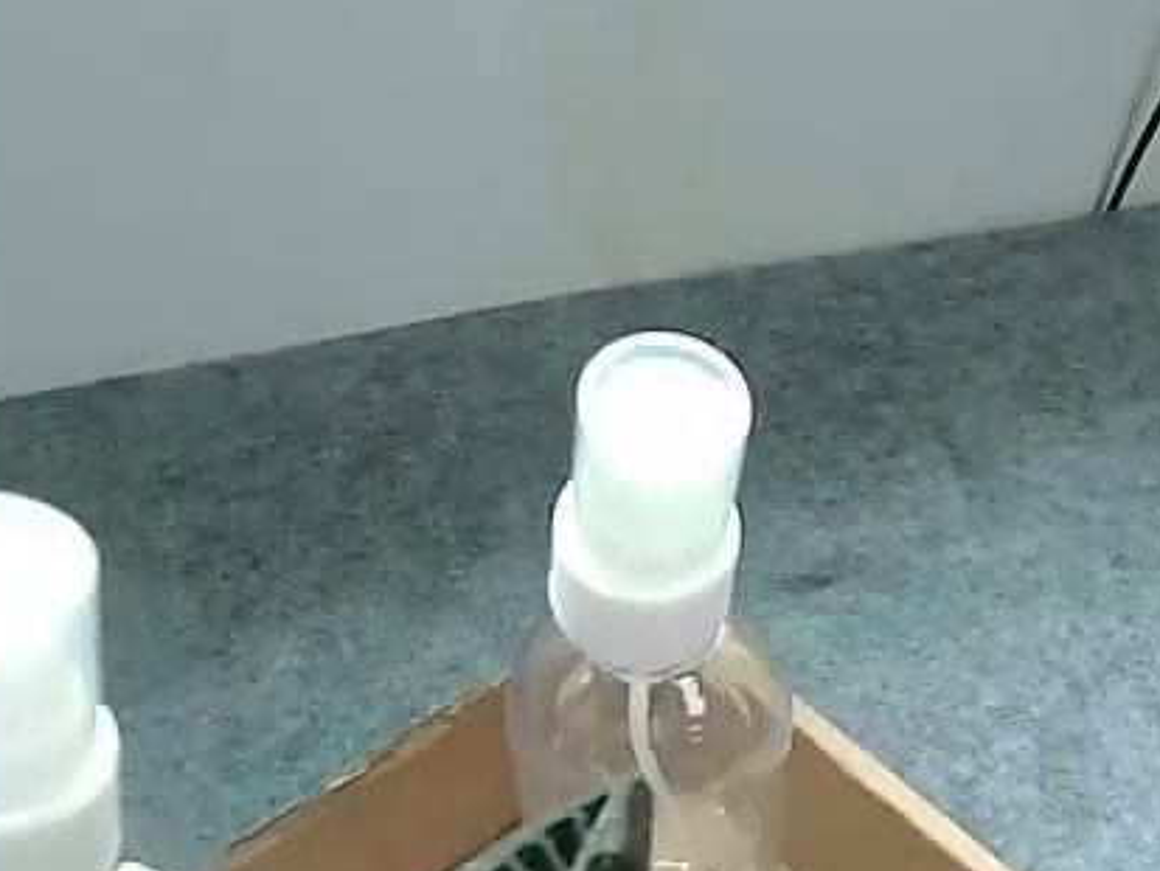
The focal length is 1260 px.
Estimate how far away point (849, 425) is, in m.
0.36
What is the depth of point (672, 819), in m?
0.19
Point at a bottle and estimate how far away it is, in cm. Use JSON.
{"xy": [641, 681], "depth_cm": 16.7}
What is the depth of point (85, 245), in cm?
32.6
